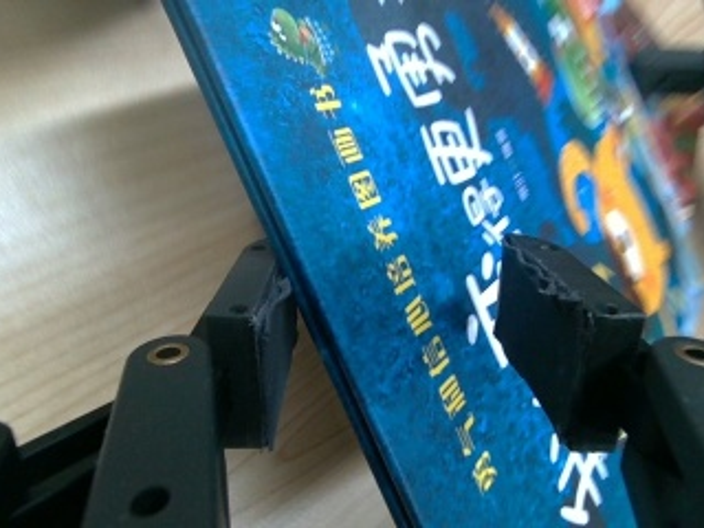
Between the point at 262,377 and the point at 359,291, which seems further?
the point at 359,291

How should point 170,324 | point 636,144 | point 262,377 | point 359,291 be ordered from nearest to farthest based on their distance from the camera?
point 262,377 → point 359,291 → point 170,324 → point 636,144

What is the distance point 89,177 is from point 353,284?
0.346 ft

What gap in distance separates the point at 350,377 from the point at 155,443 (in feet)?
0.141

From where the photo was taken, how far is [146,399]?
0.199ft

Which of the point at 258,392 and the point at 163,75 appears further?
the point at 163,75

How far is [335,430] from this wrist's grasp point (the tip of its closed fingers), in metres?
0.094

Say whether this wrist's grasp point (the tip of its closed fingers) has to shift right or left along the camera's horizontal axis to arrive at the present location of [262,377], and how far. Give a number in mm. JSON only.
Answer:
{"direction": "left", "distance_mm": 24}

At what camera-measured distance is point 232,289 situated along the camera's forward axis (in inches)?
3.24

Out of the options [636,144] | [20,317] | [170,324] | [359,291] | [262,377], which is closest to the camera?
[262,377]

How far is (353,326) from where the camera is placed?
9.3 cm

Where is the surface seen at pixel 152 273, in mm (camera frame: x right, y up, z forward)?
(-65, -3, 156)

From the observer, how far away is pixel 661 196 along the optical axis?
0.925 ft

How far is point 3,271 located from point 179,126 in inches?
2.82

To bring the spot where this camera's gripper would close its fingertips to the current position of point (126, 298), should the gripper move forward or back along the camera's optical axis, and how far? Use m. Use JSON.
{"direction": "forward", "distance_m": 0.040}

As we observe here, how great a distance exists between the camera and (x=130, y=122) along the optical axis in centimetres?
16.0

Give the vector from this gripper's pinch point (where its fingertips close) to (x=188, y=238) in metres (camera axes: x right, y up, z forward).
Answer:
(-0.066, 0.011, 0.052)

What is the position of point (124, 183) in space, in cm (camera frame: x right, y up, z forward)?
(-7.5, 2.6, 15.6)

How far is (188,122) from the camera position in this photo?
0.170 m

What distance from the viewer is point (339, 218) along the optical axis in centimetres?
9.7

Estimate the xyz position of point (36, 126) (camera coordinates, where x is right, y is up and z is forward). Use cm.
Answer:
(-9.7, 4.2, 14.6)

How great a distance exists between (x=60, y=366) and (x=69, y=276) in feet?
0.088

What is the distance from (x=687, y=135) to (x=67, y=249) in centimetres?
38.8

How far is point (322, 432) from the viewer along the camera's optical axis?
0.179 meters

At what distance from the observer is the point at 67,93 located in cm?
15.1

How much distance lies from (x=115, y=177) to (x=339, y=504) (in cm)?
14.1

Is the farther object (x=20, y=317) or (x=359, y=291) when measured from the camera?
(x=20, y=317)
